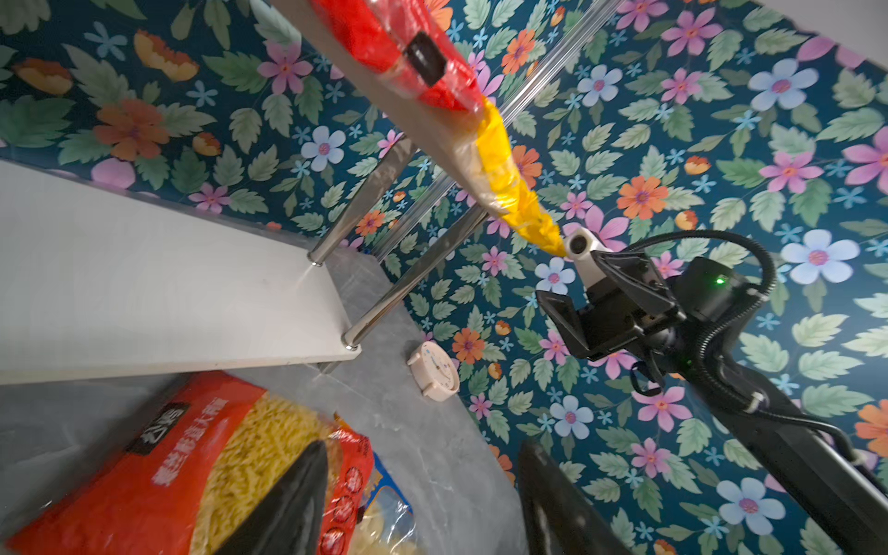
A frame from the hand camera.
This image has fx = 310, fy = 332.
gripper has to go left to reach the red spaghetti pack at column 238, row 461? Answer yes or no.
yes
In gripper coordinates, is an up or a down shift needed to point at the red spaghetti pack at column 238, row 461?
Move down.
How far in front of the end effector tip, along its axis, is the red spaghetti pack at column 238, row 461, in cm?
I'd say 11.4 cm.
